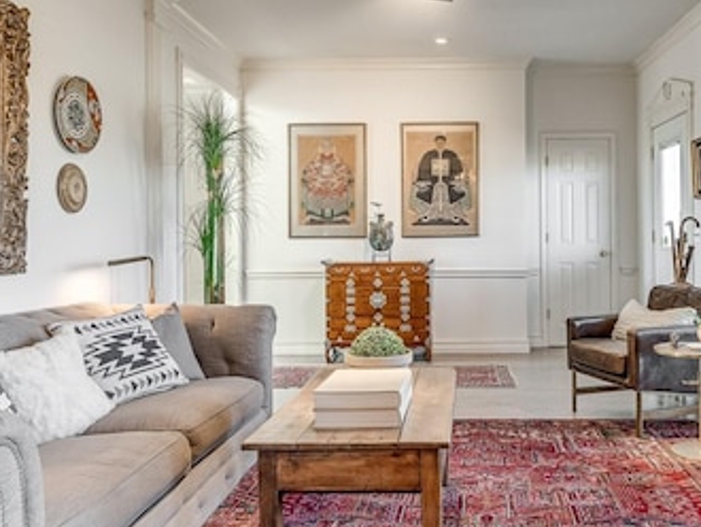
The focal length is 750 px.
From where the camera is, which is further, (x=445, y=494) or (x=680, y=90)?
(x=680, y=90)

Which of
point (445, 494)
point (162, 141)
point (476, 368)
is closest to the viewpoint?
point (445, 494)

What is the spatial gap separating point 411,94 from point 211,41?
189 centimetres

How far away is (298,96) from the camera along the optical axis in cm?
732

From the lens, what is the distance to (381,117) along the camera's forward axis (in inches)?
283

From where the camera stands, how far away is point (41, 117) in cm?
393

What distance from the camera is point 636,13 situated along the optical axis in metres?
5.43

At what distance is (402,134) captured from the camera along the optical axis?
7.15 meters

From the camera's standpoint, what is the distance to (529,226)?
7.38m

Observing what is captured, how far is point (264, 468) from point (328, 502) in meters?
0.99

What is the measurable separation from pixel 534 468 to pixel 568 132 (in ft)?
15.3

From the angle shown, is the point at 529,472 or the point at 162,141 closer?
the point at 529,472

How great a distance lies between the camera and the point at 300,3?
17.8 feet

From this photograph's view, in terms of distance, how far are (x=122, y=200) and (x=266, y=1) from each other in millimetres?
1800

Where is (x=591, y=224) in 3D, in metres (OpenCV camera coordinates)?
(2.47, -0.40, 7.38)

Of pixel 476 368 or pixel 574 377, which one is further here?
pixel 476 368

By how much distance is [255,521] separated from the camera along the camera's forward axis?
10.2 feet

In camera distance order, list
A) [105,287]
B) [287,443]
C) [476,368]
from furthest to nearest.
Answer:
[476,368], [105,287], [287,443]

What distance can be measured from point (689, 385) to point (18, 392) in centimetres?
336

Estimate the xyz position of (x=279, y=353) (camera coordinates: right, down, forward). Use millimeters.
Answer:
(-655, 862, 7394)

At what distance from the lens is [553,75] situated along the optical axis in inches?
289

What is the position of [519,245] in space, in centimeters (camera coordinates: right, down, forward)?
(164, -18, 707)

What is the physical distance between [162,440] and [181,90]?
11.9ft
